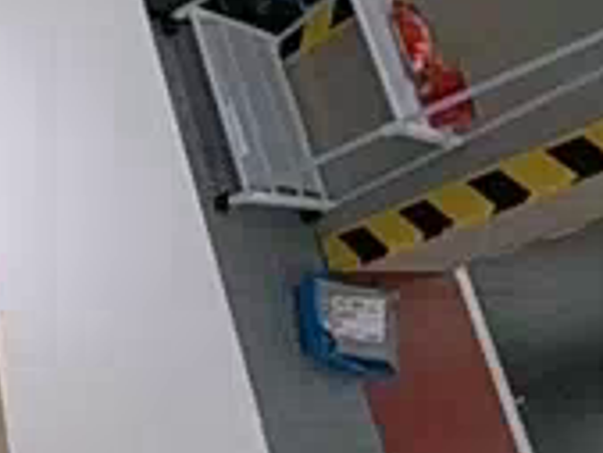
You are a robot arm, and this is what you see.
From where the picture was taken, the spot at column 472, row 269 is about 10 ft away.
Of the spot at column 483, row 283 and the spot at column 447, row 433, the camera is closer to the spot at column 447, row 433.
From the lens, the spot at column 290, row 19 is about 8 ft away.
